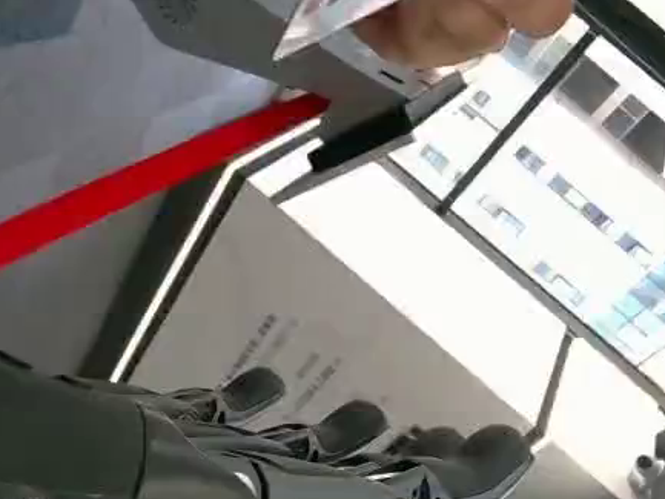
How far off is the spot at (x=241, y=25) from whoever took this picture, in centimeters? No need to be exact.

120 cm.

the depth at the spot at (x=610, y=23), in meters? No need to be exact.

About 2.89 m.

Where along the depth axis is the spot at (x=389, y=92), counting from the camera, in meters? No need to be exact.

Roughly 1.13 m.

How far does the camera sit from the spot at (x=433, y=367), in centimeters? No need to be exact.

I'd estimate 290 cm.

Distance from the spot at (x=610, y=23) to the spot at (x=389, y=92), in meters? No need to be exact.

Around 2.22 m.

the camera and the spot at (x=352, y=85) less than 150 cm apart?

yes

